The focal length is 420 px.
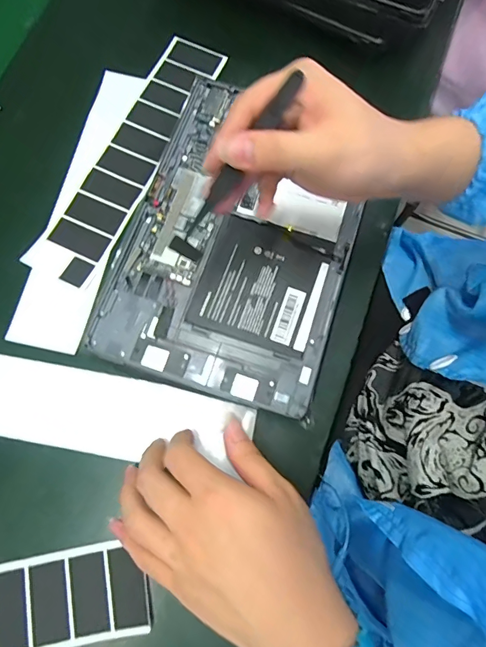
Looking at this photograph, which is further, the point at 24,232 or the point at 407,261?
the point at 407,261

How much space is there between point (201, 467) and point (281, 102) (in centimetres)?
21.6

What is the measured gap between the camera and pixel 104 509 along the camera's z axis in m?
0.299

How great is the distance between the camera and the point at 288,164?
0.782ft

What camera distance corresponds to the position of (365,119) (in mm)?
245

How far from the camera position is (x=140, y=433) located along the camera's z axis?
322mm

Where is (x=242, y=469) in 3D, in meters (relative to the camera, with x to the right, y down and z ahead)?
(0.000, 0.089, 0.256)

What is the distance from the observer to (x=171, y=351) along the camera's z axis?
0.304 metres

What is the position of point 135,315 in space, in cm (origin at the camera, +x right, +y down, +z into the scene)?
(-7.9, -0.6, 31.0)

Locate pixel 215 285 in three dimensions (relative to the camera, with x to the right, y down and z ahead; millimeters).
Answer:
(-21, -28, 319)

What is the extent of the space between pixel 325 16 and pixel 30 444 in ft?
1.450

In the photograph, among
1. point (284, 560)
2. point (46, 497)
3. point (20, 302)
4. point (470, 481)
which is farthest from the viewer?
point (20, 302)

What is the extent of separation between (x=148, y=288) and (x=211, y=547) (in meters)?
0.181

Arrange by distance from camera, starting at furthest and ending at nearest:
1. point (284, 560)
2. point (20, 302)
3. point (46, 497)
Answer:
point (20, 302) → point (46, 497) → point (284, 560)

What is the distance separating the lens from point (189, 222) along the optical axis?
1.092 feet

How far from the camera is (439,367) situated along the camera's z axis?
0.971 feet

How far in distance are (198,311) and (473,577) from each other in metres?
0.222

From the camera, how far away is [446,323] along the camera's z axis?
338 millimetres

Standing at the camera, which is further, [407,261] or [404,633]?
[407,261]

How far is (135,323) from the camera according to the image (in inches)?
12.15

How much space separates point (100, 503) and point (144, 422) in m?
0.063

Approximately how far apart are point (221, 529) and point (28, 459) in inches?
6.51

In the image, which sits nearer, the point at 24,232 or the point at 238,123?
the point at 238,123
